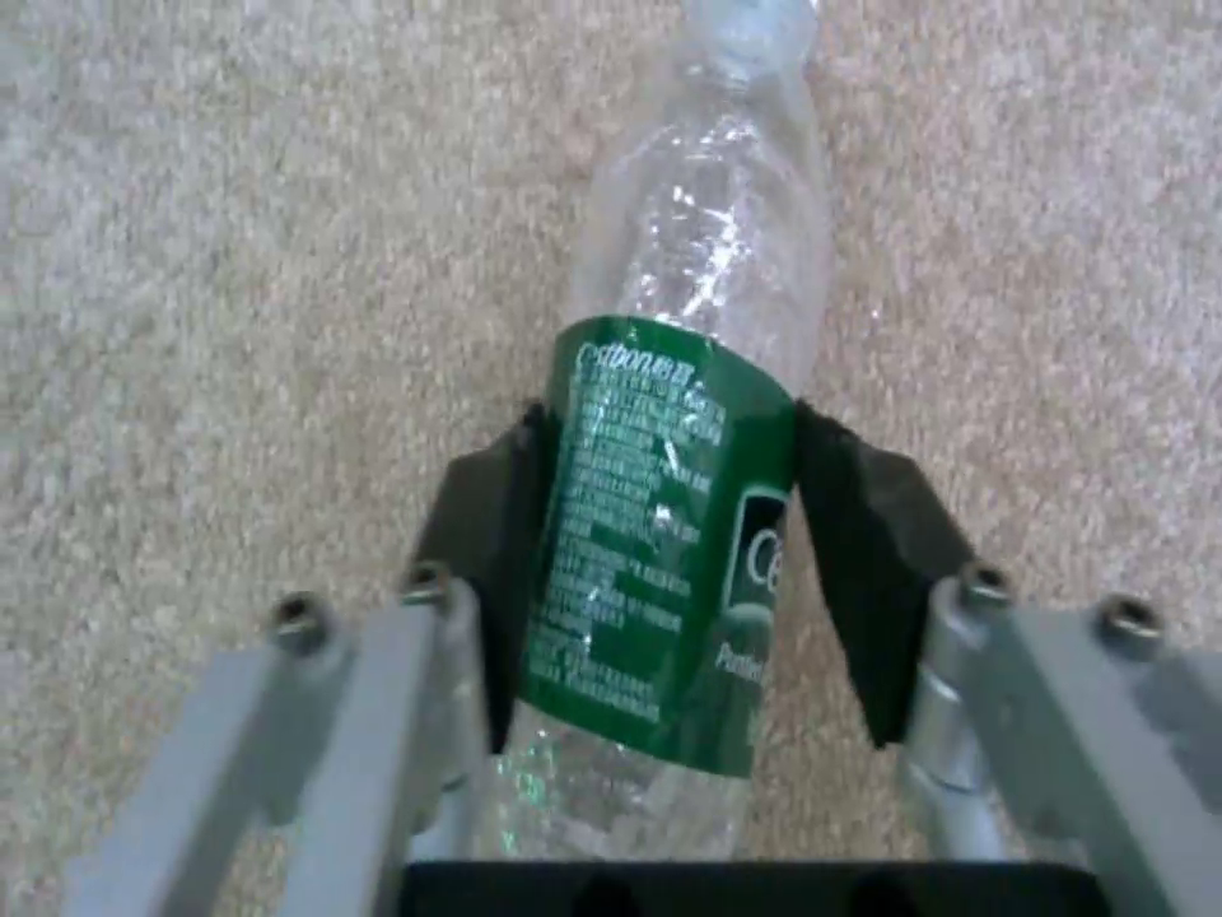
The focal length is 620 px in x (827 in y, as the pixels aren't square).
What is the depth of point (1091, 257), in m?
0.173
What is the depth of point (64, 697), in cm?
14.1
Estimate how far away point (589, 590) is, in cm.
11.4
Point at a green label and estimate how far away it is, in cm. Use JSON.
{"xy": [651, 615], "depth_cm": 11.2}
